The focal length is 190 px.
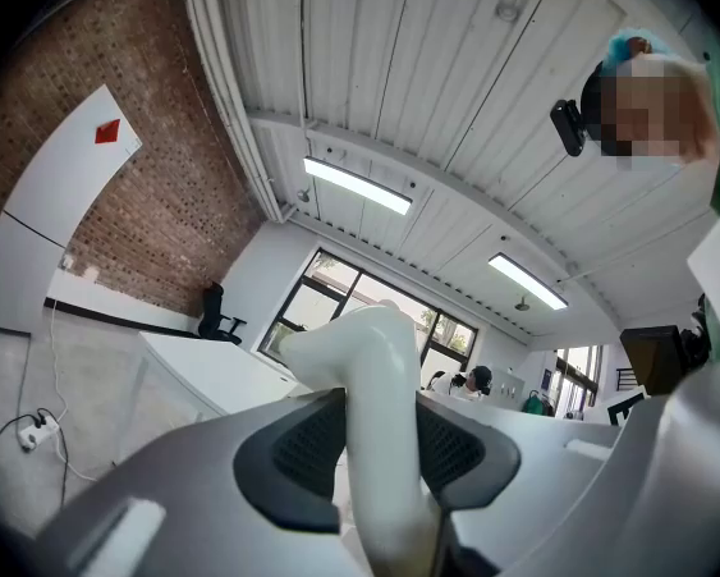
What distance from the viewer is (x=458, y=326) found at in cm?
344.0

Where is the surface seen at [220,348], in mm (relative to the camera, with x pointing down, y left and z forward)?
(363, 864, 1016)

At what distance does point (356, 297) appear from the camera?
3.389m

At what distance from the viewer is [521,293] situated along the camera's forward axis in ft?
7.528

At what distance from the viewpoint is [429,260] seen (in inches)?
111.95

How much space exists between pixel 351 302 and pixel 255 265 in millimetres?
1758

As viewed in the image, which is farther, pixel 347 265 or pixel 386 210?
pixel 347 265

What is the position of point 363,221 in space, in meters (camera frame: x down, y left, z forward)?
(-0.991, -0.052, 2.778)

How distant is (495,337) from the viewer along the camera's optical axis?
312.8 centimetres

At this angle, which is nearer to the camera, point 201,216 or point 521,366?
point 201,216

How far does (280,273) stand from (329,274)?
0.846m

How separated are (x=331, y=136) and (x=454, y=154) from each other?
1.089 meters

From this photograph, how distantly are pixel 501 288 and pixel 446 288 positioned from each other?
931mm

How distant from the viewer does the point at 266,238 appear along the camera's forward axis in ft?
10.504

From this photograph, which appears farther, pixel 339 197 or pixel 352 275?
pixel 352 275

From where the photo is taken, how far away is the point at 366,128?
148.0 centimetres

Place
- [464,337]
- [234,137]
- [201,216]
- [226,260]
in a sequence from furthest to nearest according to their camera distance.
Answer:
[464,337], [226,260], [201,216], [234,137]

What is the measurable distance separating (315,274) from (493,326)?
11.522ft

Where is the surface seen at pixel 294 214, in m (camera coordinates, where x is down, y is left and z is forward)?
(-1.342, 1.182, 3.289)

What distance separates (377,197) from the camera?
1.739 metres

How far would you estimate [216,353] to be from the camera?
90.2 cm

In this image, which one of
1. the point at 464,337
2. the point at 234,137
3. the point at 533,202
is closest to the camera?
the point at 533,202

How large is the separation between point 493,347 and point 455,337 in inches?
29.56
